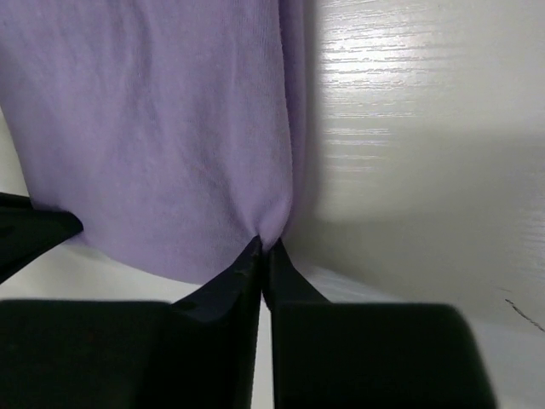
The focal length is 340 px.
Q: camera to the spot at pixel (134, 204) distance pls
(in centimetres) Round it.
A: 18 centimetres
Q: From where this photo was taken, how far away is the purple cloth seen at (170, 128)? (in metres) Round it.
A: 0.14 metres
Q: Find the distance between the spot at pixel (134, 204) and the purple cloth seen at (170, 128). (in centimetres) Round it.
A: 6 centimetres
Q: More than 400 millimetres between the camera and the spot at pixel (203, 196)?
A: no
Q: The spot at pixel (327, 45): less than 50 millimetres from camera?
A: no
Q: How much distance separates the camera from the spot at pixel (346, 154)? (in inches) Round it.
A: 5 inches
